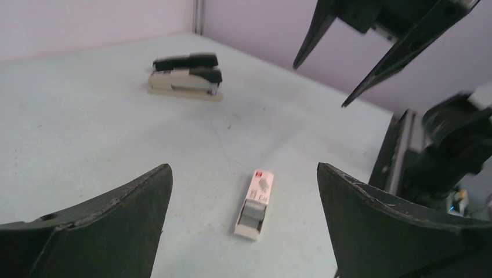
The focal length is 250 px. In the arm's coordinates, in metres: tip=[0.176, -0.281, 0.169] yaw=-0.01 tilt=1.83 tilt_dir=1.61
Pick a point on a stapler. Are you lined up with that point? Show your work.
Stapler: at (185, 77)
Spot straight below the gripper: below the image
Offset right in the image ≈ -0.102 m
Offset up in the image ≈ 0.366 m
Image right, in the arm's axes = (cos(yaw), sin(yaw)) = (cos(-0.01), sin(-0.01)) = (1.000, -0.010)
Image up, in the arm's axes = (-sin(yaw), cos(yaw)) = (0.010, 1.000)
Move = offset right * image right + offset up * image up = -0.102 * (1.000, -0.010) + 0.366 * (0.010, 1.000) = (-0.098, 0.367) m
New position = tip + move = (0.176, -0.281) + (-0.098, 0.367) = (0.078, 0.086) m
Length of the move = sqrt((-0.098)^2 + 0.367^2) = 0.380 m
Lined up (within 0.02 m)? 0.380 >= 0.02, so no
